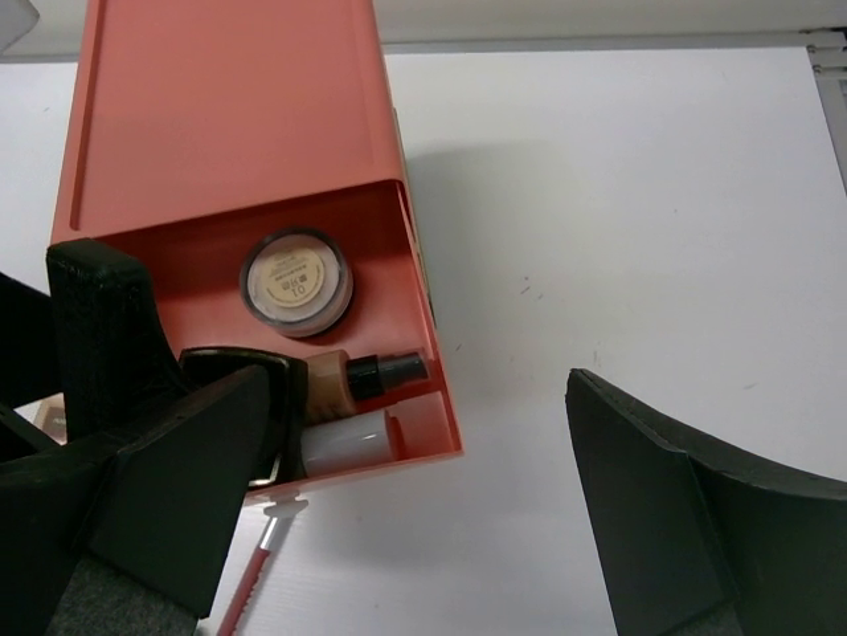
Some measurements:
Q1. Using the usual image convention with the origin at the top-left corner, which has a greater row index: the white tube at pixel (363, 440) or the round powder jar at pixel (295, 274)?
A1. The white tube.

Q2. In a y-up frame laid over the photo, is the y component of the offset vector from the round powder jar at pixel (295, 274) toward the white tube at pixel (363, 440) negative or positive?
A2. Negative.

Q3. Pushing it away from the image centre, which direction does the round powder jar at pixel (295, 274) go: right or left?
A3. Left.

